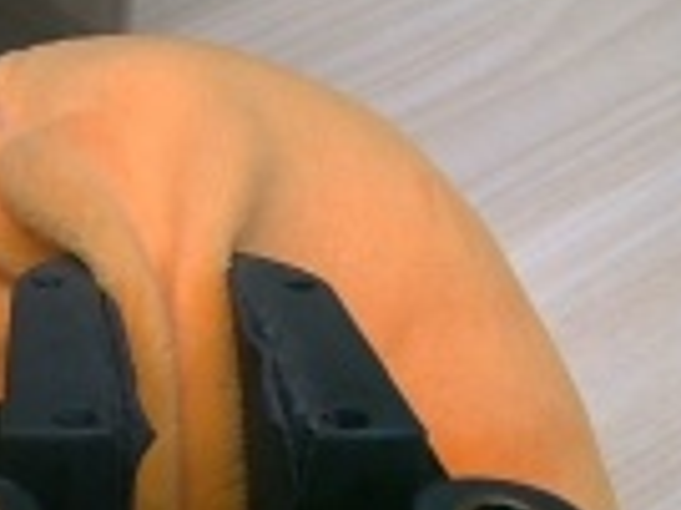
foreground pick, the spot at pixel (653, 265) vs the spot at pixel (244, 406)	spot at pixel (244, 406)
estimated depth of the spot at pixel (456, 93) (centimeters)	30.5
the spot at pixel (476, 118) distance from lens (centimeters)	29.8
